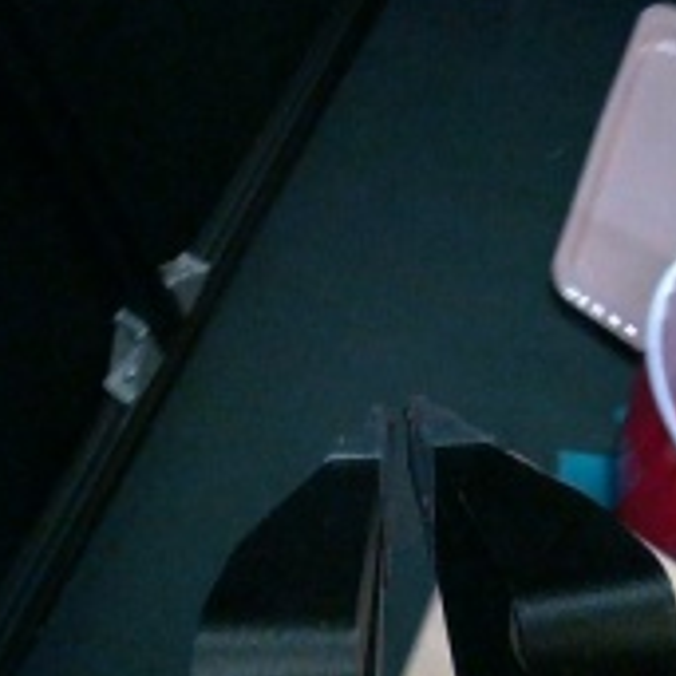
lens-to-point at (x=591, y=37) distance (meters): 0.429
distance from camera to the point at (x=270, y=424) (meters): 0.348
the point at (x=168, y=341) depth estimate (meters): 0.345
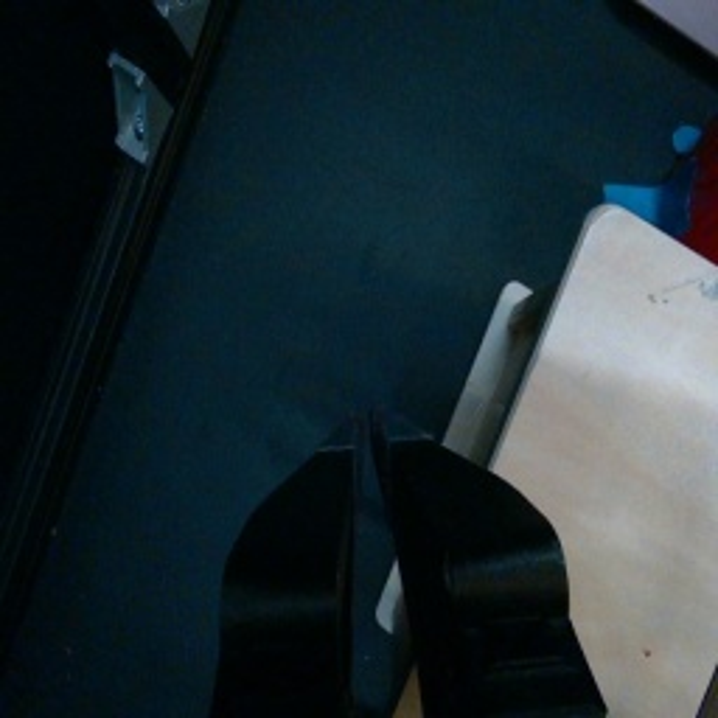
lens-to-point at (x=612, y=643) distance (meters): 0.125
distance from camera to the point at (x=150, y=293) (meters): 0.238
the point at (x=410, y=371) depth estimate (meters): 0.227
